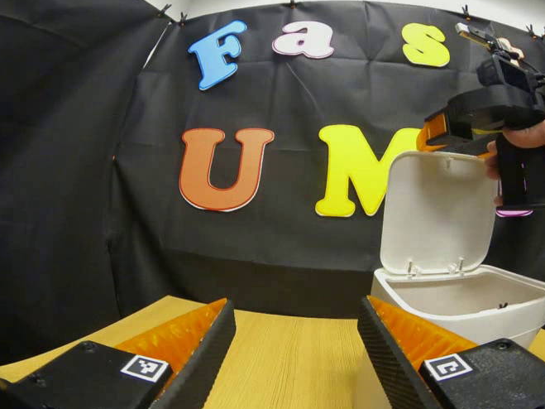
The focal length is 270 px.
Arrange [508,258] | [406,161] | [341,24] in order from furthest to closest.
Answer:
[341,24]
[508,258]
[406,161]

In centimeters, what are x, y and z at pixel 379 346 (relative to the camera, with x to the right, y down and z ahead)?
(4.9, 7.9, 10.3)

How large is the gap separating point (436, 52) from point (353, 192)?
0.637 metres

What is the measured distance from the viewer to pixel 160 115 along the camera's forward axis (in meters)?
0.752

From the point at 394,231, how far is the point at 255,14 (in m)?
0.981

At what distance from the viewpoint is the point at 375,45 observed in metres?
0.665

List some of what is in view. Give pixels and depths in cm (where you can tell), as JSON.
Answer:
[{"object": "counter", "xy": [279, 395]}, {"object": "raised lid", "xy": [436, 214], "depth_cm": 30.6}, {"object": "bin", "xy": [466, 303]}]

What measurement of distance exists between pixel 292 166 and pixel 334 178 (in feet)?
0.387

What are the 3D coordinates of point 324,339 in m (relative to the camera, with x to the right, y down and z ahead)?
(0.113, 0.361, 0.540)

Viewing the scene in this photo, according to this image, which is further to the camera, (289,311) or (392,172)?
(289,311)

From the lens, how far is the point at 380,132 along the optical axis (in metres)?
0.651

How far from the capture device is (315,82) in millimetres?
698

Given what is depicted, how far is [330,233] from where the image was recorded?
2.185ft

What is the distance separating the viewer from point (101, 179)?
2.315 feet

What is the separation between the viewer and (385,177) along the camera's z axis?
64.5cm

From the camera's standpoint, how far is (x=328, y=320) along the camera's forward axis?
64.1cm

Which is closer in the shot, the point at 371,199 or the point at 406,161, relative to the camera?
the point at 406,161

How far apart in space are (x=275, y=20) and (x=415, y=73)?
0.538 metres
